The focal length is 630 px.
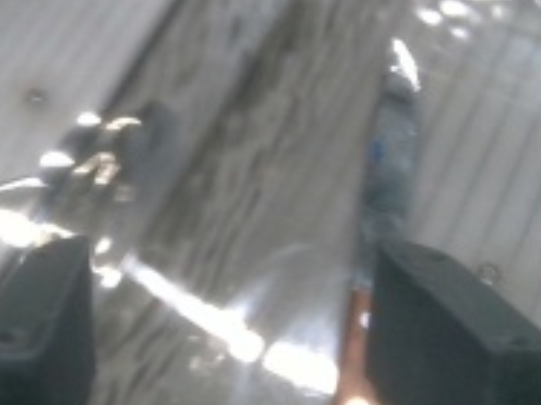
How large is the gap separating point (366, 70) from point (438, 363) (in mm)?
184

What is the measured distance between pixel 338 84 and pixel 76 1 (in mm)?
122

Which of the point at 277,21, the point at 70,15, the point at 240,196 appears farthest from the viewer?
the point at 70,15

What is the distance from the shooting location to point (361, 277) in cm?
21.0

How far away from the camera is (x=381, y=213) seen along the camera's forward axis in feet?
0.725

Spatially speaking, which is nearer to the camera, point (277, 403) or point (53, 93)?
point (277, 403)

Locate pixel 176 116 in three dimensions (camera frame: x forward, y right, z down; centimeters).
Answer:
(19.2, -2.9, -2.6)

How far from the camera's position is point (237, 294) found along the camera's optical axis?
20.6cm

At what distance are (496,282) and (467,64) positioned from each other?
8.8cm

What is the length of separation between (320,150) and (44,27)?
13.3 centimetres

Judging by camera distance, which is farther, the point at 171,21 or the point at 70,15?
the point at 70,15

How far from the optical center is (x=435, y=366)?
0.271 ft

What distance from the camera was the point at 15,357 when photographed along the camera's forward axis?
65 mm

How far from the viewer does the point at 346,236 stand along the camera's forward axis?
0.713 ft

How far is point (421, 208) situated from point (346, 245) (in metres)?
0.029

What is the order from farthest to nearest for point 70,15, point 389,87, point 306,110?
point 70,15 → point 389,87 → point 306,110

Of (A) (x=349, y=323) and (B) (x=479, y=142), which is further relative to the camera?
(B) (x=479, y=142)

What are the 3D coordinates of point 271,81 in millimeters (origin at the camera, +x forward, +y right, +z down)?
(170, 0, -32)

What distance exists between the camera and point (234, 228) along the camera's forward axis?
0.210 metres

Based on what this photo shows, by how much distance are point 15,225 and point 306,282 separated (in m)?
0.108

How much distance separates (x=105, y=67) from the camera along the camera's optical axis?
25.4 cm

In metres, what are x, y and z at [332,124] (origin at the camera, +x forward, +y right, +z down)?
(0.239, 0.022, -0.028)

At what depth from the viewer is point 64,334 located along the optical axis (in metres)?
0.077
